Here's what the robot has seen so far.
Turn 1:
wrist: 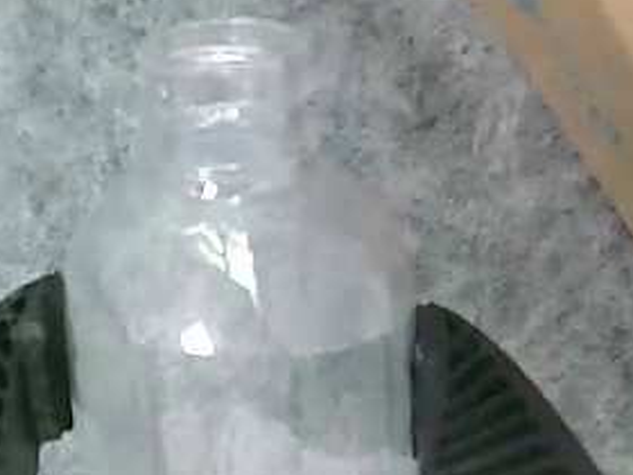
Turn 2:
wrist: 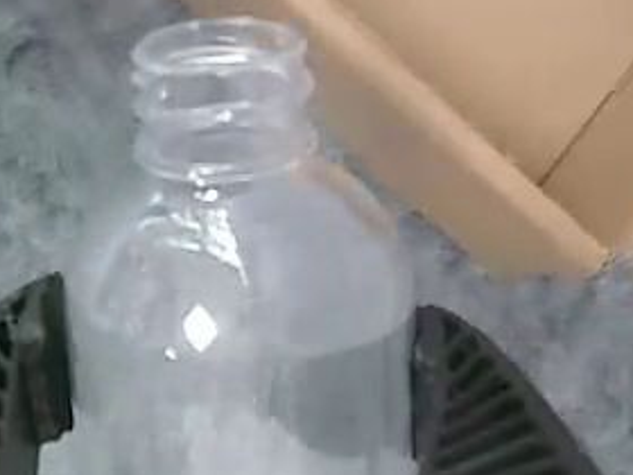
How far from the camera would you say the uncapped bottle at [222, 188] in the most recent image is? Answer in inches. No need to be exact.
5 inches.
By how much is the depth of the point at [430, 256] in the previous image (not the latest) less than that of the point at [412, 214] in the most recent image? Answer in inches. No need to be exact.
2 inches.
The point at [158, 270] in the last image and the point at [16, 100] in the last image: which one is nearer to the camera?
The point at [158, 270] in the last image.
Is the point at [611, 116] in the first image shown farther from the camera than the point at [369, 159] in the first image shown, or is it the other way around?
The point at [369, 159] in the first image shown.
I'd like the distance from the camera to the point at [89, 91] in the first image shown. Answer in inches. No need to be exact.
7 inches.
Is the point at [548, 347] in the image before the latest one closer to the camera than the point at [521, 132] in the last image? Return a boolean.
True
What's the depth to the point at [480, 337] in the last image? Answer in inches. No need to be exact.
5 inches.
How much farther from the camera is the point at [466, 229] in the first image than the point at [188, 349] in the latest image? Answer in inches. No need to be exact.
2 inches.
